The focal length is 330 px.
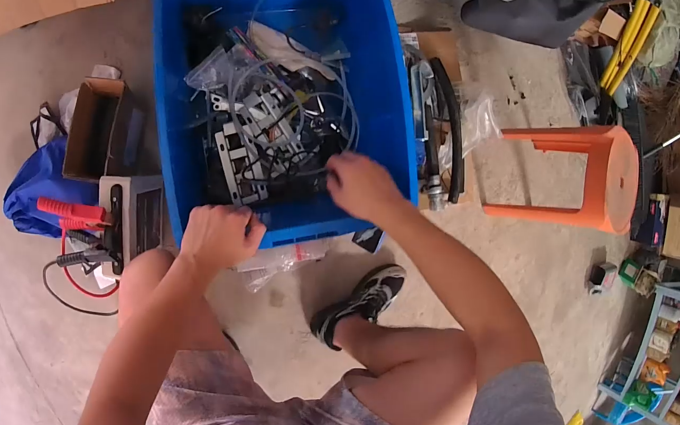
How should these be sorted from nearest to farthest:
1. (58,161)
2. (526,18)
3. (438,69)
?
(58,161) → (526,18) → (438,69)

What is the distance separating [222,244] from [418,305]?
0.76 meters

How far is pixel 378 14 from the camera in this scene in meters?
0.53

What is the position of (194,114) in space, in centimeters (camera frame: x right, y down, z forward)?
(-33.4, -22.6, 67.7)

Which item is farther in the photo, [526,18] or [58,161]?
[526,18]

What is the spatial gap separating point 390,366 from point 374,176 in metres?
0.32

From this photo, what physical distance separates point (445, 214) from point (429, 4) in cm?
68.7

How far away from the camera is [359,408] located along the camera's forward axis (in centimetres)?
48.6

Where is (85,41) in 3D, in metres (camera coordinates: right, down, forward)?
(-0.667, -0.451, 0.579)

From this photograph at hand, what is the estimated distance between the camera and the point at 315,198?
2.603ft

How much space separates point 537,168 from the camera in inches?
45.36

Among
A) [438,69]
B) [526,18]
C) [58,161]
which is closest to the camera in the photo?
[58,161]

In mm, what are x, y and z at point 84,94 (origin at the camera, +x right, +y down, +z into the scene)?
(-511, -233, 476)

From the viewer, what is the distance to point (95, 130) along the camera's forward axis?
21.92 inches

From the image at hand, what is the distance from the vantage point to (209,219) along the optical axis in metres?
0.44

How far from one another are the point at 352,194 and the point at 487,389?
1.102 feet

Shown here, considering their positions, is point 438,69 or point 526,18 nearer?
point 526,18

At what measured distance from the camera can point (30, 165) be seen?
0.52 metres

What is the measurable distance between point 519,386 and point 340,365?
76.1 cm

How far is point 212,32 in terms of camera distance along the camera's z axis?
2.176ft

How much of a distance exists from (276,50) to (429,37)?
473mm

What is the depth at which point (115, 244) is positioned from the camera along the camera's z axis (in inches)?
18.74
